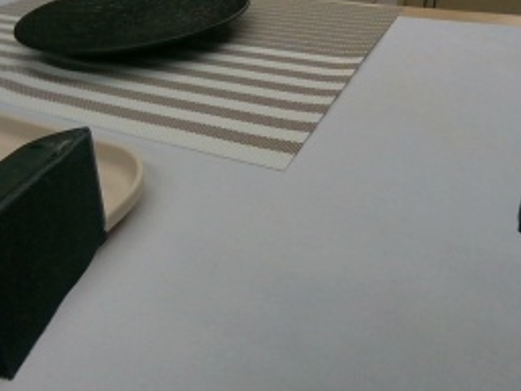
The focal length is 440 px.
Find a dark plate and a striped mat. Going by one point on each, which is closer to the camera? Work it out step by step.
Dark plate: pixel (129, 17), depth: about 43.5 cm
Striped mat: pixel (257, 92), depth: about 30.6 cm
Depths: 30.6 < 43.5
Answer: striped mat
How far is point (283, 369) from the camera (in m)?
0.143
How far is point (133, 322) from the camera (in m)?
0.161
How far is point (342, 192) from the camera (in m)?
0.215
